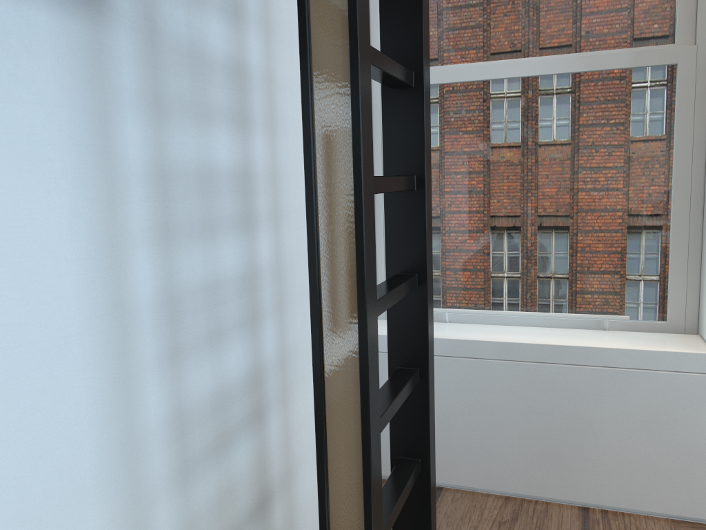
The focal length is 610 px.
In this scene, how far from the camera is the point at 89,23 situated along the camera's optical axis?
3.96ft

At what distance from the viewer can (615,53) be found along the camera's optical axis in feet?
8.31

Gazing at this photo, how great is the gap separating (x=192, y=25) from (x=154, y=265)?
617 mm

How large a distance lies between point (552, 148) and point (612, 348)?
891mm

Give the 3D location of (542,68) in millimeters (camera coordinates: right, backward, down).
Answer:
(816, -2635, -845)

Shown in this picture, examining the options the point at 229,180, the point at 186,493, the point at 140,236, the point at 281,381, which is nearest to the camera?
the point at 140,236

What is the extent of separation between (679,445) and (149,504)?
1.98 meters

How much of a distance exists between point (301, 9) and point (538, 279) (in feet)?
6.43

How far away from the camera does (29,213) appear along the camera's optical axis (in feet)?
3.55

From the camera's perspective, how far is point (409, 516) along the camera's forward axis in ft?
5.87

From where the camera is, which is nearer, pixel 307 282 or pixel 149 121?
pixel 149 121

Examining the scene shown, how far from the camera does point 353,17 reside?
111 cm

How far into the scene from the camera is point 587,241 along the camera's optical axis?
2.68 metres

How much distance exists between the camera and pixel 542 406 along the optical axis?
2.51m

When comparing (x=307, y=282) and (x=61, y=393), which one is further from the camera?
(x=307, y=282)

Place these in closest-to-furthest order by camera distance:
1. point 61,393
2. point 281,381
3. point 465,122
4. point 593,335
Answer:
point 61,393 < point 281,381 < point 593,335 < point 465,122

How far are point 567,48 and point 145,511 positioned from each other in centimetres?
239

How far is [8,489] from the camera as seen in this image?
1.05 meters

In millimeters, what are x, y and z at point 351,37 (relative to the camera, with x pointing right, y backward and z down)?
(-2, -1112, -413)

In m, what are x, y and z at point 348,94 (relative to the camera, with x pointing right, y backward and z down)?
(-0.01, -1.14, -0.32)

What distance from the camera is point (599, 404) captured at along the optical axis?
95.9 inches

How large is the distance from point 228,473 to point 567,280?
1728 millimetres

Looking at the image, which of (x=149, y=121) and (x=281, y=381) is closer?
(x=149, y=121)
